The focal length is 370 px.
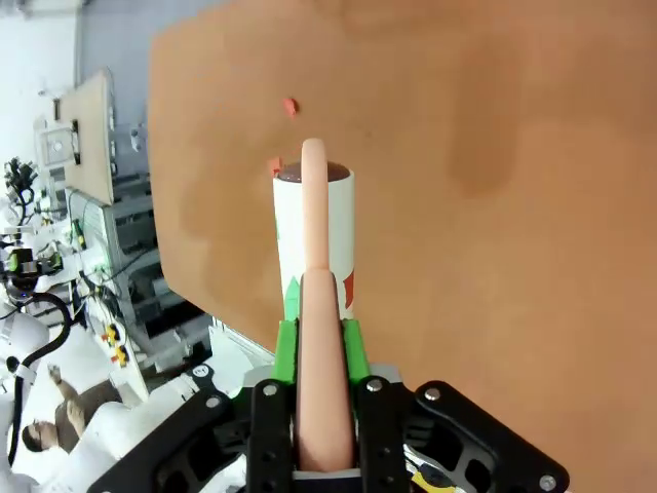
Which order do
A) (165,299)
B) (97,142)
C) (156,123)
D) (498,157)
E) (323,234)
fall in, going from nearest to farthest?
(323,234), (498,157), (156,123), (97,142), (165,299)

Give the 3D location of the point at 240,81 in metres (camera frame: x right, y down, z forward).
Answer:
(-0.130, -0.253, 0.499)

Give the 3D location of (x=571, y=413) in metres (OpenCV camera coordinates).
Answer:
(0.250, 0.165, 0.302)

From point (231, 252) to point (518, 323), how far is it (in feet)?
1.50

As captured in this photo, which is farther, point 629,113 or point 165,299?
point 165,299

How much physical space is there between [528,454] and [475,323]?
0.30 meters

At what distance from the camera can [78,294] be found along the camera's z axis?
210.7cm

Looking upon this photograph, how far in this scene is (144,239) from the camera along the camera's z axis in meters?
1.93

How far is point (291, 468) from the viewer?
0.260 feet

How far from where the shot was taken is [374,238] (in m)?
0.42

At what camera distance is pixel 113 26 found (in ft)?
9.63

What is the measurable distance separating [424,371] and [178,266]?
574 millimetres

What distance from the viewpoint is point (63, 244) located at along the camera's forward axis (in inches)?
82.49

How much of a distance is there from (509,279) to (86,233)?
6.837 feet

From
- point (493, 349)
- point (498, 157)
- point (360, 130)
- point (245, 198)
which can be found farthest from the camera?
point (245, 198)

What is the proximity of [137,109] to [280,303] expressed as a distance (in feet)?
10.15

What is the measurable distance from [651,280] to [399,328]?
280mm

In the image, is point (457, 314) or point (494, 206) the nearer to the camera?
point (494, 206)

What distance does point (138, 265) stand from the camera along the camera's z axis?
1.66m

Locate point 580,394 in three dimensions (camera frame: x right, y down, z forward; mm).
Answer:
(250, 141, 292)

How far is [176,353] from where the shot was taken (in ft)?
6.97

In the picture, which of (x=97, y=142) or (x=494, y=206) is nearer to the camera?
(x=494, y=206)

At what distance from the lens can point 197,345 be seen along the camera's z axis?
2281mm
